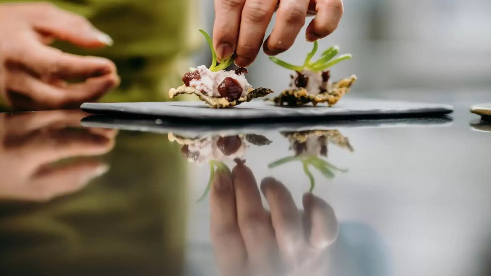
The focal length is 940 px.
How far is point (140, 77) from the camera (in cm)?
84.3
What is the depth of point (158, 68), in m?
0.858
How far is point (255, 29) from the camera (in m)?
0.556
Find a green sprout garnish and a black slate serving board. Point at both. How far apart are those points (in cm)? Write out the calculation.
Green sprout garnish: at (317, 64), depth ≈ 58.9 cm
Black slate serving board: at (268, 110), depth ≈ 53.3 cm
Gap across the image ≈ 4.2 cm
Depth gap = 58.9 − 53.3 = 5.6 cm
Distance = √(gap across the image² + depth gap²) = √(4.2² + 5.6²) = 7.0 cm
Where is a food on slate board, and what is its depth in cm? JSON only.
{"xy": [218, 83], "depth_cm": 55.8}
